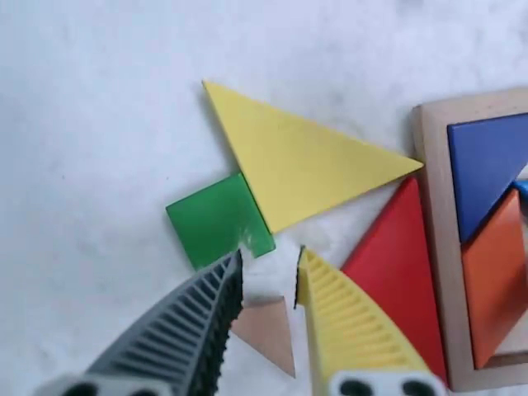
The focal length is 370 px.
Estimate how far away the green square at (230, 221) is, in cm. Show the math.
Physical size ≈ 3.6 cm
Edges: (182, 245), (258, 208)
Size in pixels = √((258 - 182)² + (245 - 208)²) = 85 px
Distance from the camera = focal length · physical size / size in pixels = 370 · 3.6 / 85 = 15.7 cm
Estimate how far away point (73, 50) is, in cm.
16.3
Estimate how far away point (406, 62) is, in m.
0.159
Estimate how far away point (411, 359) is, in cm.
8.7
